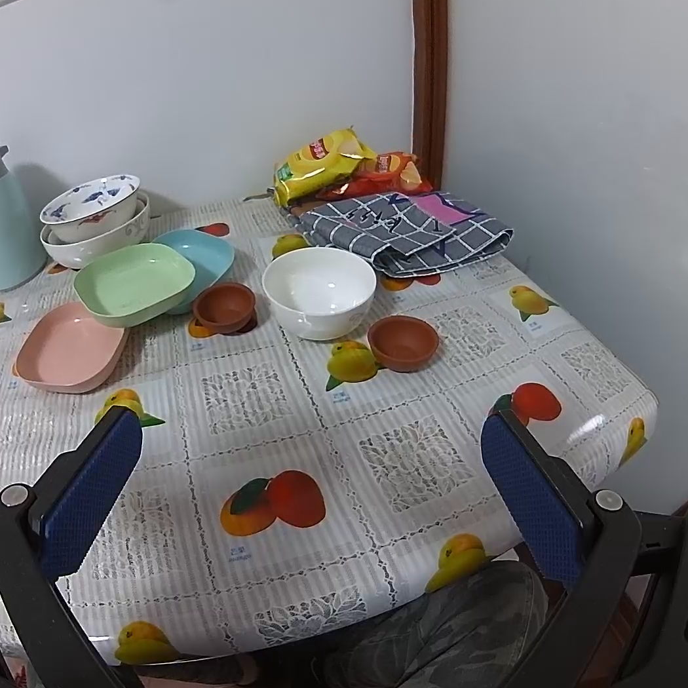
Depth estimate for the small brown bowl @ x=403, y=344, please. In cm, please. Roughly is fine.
It's 41 cm away.
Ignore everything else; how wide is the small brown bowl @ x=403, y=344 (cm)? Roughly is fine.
Probably around 7 cm.
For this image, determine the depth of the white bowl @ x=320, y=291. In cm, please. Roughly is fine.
47 cm.
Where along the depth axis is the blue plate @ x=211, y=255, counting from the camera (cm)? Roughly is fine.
Looks like 55 cm.
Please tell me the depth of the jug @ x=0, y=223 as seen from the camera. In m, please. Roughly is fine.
It's roughly 0.50 m from the lens.
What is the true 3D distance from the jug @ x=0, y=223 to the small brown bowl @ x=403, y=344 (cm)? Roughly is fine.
Somewhere around 62 cm.
